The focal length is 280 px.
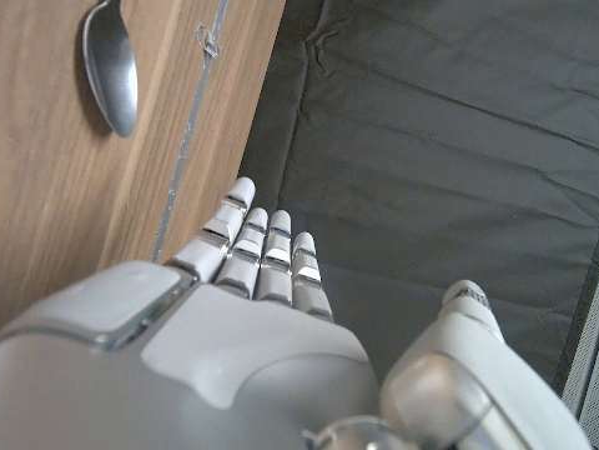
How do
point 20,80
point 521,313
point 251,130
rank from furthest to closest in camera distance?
point 521,313 > point 251,130 > point 20,80

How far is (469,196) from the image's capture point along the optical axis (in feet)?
1.941

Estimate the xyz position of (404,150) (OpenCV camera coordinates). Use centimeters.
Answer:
(22.4, -14.4, 58.0)

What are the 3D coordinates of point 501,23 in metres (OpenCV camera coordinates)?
(0.429, -0.395, 0.582)

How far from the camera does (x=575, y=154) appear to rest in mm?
601

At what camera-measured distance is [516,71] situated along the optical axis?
0.587 meters

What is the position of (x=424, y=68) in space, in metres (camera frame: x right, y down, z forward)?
(0.263, -0.301, 0.576)

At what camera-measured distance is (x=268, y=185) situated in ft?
1.854

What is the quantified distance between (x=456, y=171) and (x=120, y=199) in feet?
1.996

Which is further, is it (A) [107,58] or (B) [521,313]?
(B) [521,313]

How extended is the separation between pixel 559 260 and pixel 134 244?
2.735ft

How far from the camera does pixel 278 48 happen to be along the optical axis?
0.556 m

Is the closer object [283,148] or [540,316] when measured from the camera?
[283,148]

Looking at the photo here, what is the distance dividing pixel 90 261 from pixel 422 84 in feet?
2.052

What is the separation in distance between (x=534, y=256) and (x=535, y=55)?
40.8cm

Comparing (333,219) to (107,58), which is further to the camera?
(333,219)

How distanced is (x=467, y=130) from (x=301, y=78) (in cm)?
36.7

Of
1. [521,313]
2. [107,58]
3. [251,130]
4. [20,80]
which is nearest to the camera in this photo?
[20,80]

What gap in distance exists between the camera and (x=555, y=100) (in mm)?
594

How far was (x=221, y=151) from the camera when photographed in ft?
1.356

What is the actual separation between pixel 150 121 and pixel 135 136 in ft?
0.067

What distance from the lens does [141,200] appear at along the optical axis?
244mm

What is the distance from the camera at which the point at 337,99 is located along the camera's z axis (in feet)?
1.862
